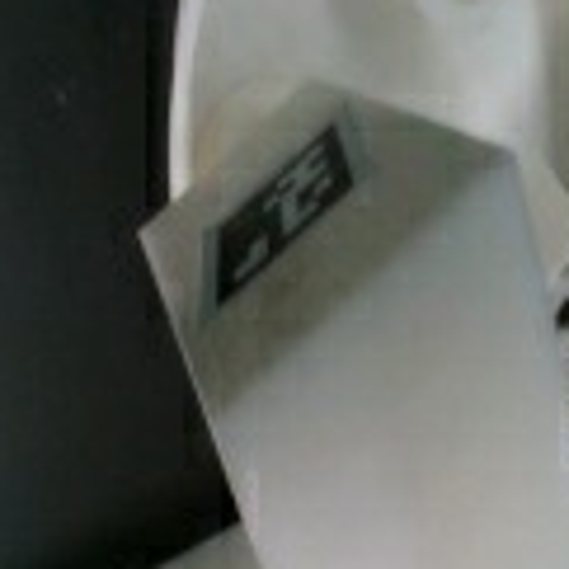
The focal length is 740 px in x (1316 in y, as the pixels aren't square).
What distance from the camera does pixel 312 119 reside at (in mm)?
118

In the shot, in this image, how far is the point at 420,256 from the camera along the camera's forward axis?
75 millimetres

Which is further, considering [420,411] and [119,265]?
[119,265]

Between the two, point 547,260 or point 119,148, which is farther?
point 119,148

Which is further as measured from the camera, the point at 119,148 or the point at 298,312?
the point at 119,148

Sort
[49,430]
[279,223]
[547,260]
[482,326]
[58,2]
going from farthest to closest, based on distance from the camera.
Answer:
[49,430]
[58,2]
[547,260]
[279,223]
[482,326]

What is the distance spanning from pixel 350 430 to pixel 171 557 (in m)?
0.13

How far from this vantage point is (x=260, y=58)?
163 mm

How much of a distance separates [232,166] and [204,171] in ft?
0.07

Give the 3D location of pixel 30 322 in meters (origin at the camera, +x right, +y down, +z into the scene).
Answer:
(-0.059, 0.005, 0.178)

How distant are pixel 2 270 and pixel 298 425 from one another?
11.8 cm

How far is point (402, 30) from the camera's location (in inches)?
6.54

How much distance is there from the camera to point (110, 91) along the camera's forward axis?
170mm

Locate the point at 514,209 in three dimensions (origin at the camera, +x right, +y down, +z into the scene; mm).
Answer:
(24, -4, 75)

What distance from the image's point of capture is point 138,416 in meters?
0.19

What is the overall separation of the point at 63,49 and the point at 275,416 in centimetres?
10.8

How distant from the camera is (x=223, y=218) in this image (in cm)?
11.4

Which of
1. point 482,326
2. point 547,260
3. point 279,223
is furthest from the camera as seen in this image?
point 547,260

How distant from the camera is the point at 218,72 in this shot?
0.16 meters

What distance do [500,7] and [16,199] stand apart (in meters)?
0.11

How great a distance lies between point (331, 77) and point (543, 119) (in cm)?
5.2

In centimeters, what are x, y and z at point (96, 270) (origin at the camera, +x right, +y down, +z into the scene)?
(-4.4, -0.2, 17.8)

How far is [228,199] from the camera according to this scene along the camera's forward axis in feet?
0.39
